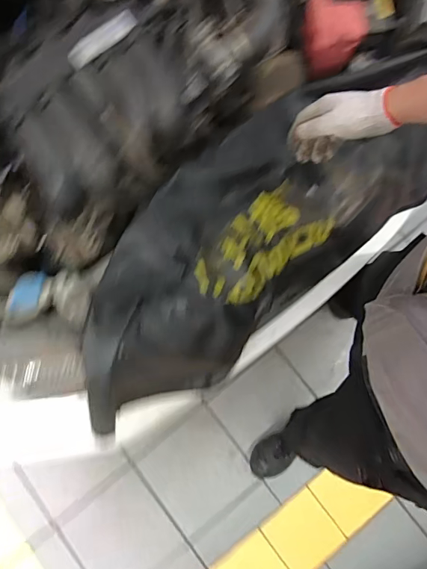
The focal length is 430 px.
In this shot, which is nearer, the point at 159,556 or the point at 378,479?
the point at 378,479

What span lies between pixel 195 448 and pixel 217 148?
1.071 metres

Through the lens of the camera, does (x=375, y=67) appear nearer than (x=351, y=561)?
Yes

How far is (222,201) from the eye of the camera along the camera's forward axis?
2.460ft

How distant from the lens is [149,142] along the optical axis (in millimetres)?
746

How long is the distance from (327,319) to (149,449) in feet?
2.489

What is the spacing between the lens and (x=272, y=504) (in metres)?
1.458

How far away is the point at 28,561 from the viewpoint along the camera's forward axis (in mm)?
1395

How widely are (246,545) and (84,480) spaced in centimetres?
57.0

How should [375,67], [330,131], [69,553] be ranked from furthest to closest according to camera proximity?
[69,553]
[375,67]
[330,131]

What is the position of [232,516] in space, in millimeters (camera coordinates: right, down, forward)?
(62, 760, 1456)

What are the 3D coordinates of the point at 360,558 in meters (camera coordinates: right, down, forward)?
(0.492, 0.919, 1.495)

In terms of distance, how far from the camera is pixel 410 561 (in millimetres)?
1479

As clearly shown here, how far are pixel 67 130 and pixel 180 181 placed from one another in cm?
20.3

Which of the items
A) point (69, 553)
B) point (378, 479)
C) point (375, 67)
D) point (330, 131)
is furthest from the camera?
point (69, 553)

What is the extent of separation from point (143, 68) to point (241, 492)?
1315 millimetres

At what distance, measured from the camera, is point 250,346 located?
899mm

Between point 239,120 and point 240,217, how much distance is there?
0.310 meters

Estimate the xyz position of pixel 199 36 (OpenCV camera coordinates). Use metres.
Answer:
(-0.026, -0.455, 0.754)

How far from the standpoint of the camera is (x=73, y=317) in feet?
2.361

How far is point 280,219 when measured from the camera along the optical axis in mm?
740

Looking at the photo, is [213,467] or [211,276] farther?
[213,467]

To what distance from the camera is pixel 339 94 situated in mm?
599
